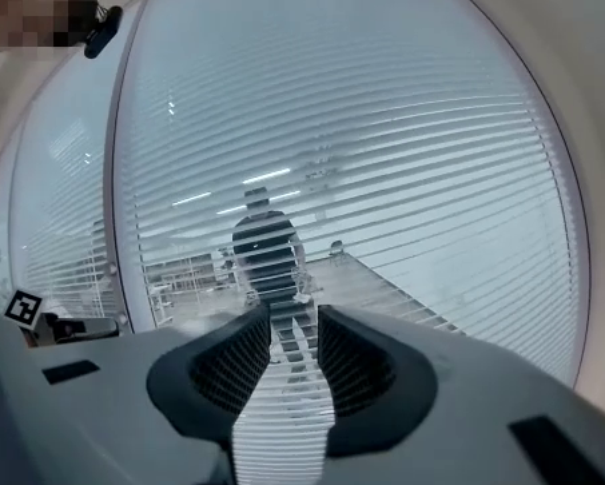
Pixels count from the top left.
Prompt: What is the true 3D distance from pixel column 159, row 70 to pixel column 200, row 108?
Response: about 9.0 in

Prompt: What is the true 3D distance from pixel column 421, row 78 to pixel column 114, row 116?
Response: about 29.2 in

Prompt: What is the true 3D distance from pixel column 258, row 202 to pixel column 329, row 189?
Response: about 4.8 in

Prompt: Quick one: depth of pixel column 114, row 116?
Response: about 13.0 in

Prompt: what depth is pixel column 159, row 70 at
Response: about 12.9 in

